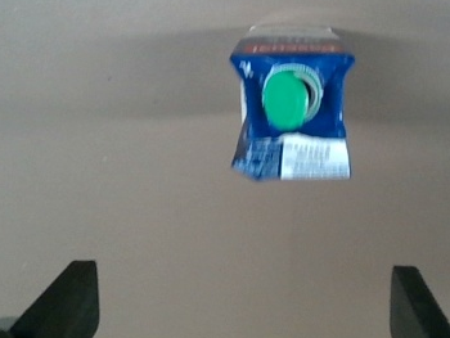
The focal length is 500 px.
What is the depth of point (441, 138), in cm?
48.7
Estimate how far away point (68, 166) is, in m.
0.498
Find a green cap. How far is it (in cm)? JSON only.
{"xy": [286, 98], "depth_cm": 26.9}
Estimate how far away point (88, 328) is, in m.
0.143
